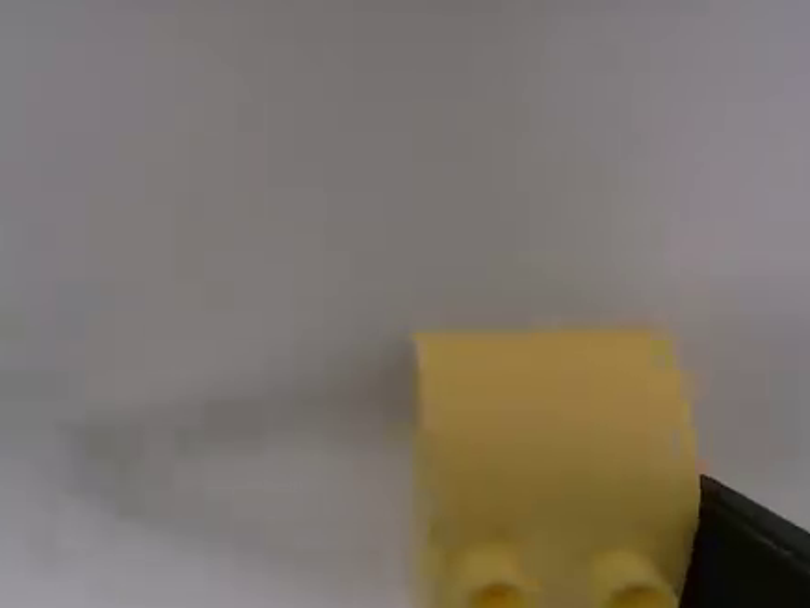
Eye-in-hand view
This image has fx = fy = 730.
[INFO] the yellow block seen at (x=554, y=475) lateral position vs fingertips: 2.8 centimetres to the right
